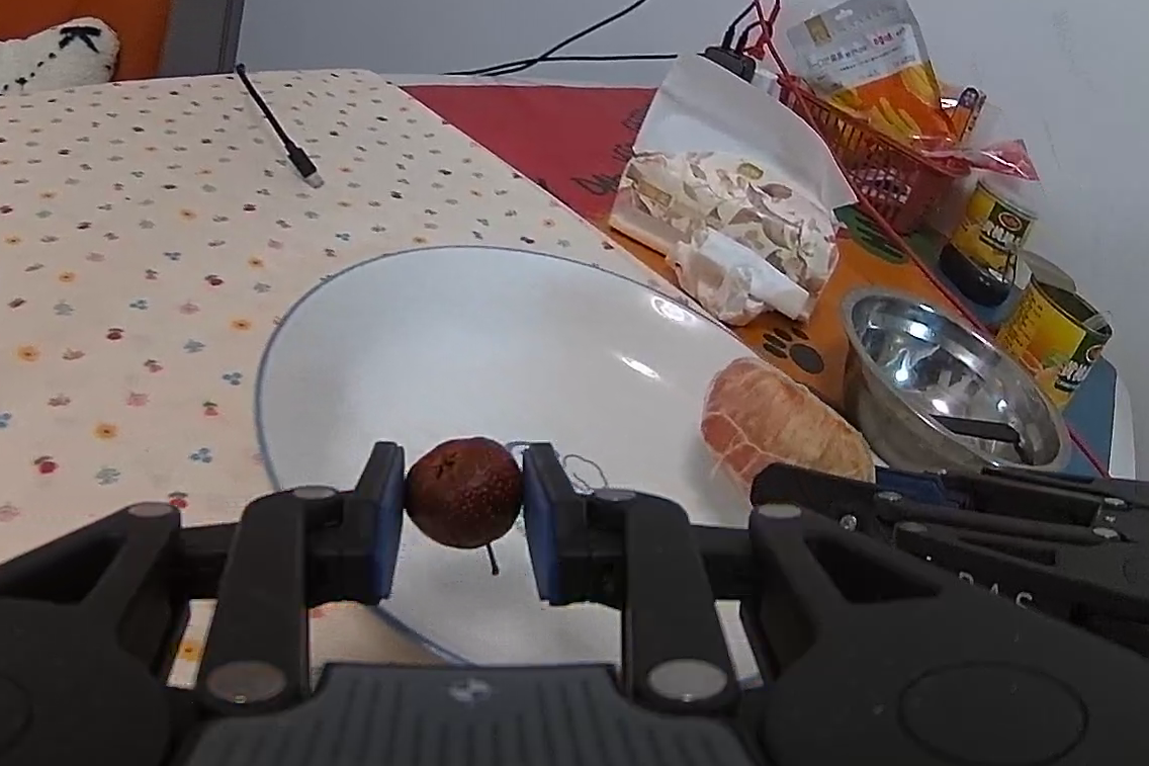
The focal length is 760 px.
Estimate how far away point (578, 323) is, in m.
0.311
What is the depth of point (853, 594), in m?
0.079
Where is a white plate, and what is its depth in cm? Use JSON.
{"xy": [417, 348], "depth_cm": 28.1}
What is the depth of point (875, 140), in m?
0.626
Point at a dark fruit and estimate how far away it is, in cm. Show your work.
Location: (462, 499)
Edge pixels: (463, 439), (463, 547)
Apparent size = 547 - 439 = 108 px
Actual size ≈ 2.1 cm
Distance from the camera = focal length * actual size / apparent size = 760 * 2.1 / 108 = 14.8 cm
